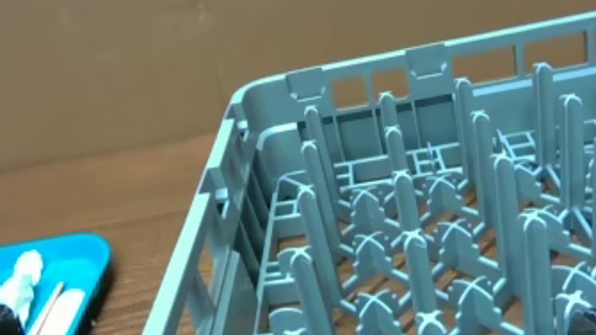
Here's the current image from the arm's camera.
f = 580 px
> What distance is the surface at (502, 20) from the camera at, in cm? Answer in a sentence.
The range from the camera to the surface at (502, 20) is 57cm.
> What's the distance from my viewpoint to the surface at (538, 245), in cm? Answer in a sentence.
From the lens, the surface at (538, 245) is about 26cm away.
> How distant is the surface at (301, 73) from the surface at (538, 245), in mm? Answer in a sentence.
The 3D distance between the surface at (538, 245) and the surface at (301, 73) comes to 240mm.
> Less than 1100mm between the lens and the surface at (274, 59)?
Yes.
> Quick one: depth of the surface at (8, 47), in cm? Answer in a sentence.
The camera sees the surface at (8, 47) at a depth of 61cm.
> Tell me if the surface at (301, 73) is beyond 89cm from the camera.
No.
